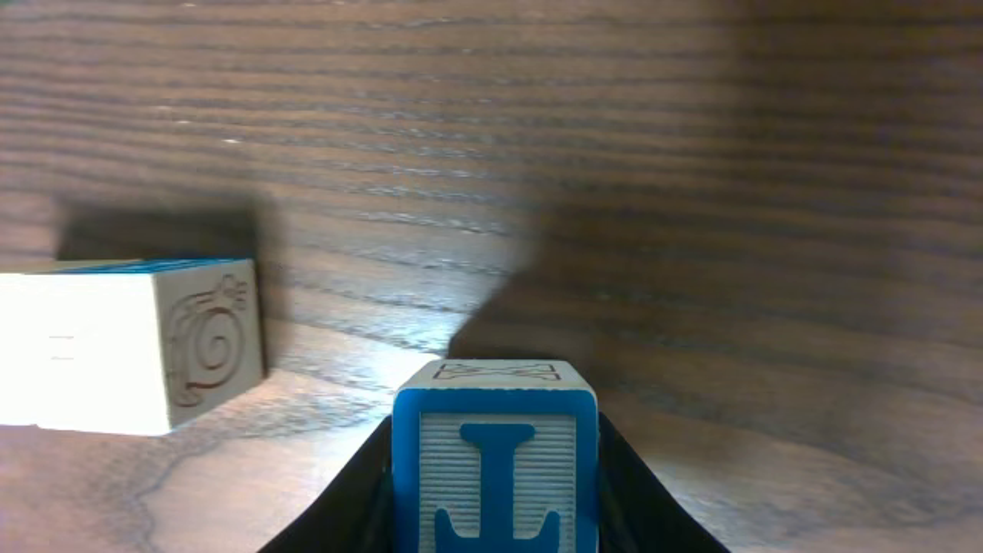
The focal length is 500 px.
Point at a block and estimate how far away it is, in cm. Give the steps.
Pixel: (493, 417)
Endpoints: (393, 456), (596, 456)
Size in pixels = 596 - 393 = 203 px
Actual size ~ 3.0 cm
Distance from the camera = focal length * actual size / size in pixels = 500 * 3.0 / 203 = 7.4 cm
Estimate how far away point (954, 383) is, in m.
0.09
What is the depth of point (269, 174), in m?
0.11
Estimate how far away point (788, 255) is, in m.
0.09
